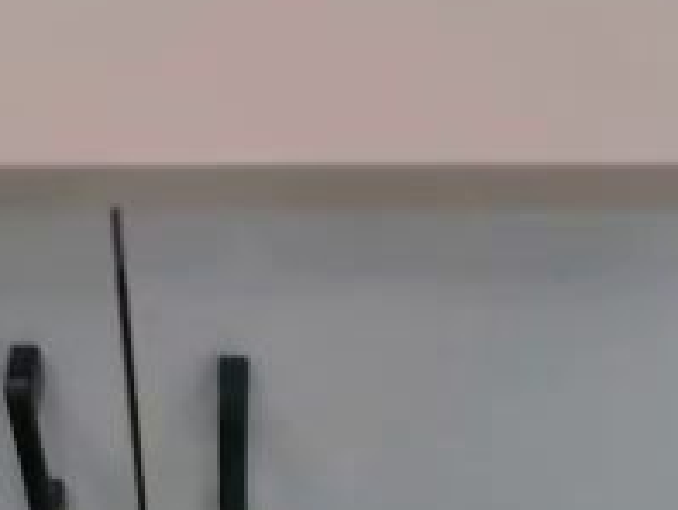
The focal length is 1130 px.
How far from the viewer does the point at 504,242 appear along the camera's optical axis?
0.406 metres

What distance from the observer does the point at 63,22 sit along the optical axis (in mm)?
412

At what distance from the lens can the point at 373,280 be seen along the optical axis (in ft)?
1.358

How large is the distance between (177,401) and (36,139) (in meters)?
0.142

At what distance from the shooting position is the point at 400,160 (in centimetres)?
36.8

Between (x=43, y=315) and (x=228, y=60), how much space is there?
0.118m

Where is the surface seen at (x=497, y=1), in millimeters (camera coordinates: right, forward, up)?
(58, 436, 96)

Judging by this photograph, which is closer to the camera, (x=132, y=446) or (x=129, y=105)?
(x=129, y=105)

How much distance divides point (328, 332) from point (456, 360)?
0.053 metres

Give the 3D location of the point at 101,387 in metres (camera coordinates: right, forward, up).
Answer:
(-0.097, 0.448, -0.054)

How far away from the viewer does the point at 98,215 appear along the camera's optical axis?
15.08 inches

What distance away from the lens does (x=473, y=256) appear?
16.09 inches

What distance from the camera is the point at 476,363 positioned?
0.450 m

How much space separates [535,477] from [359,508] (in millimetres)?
79

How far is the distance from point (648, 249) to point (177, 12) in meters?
0.191

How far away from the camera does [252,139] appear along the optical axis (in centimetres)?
36.6

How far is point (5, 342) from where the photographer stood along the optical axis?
1.392 ft

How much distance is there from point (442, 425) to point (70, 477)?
16.2 centimetres

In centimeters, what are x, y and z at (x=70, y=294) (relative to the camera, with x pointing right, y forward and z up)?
(-10.0, 41.0, -1.5)
